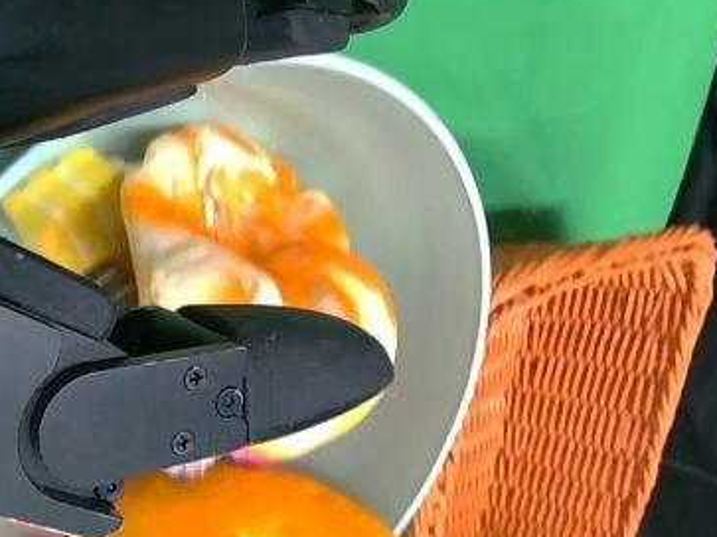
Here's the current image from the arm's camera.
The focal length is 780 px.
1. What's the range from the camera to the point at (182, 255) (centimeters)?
20.1 cm.
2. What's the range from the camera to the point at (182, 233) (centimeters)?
20.2 cm.
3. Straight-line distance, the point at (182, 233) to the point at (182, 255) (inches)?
0.2 in.
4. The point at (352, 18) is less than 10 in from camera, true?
Yes.
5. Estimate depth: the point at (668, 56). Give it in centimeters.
47.3 cm.
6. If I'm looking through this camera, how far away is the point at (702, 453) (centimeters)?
97.1 cm.
